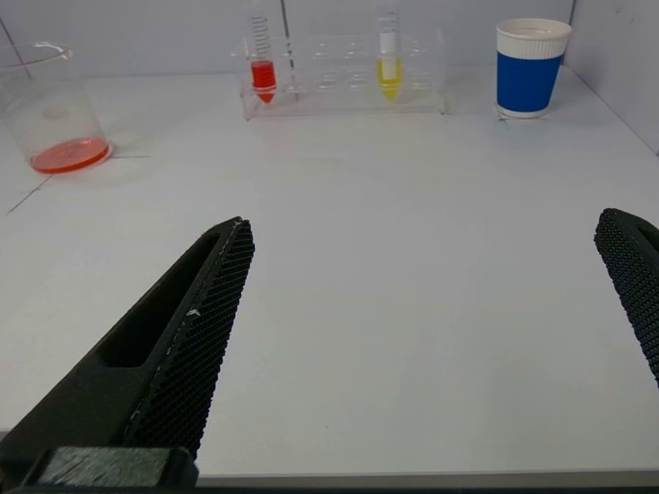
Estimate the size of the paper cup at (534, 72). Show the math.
Actual size ≈ 11.0 cm
Edges: (534, 18), (534, 117)
Size in the image = 117 − 18 = 99 px
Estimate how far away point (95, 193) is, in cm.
42.1
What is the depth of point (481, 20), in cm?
63.6
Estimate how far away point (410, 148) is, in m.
0.471
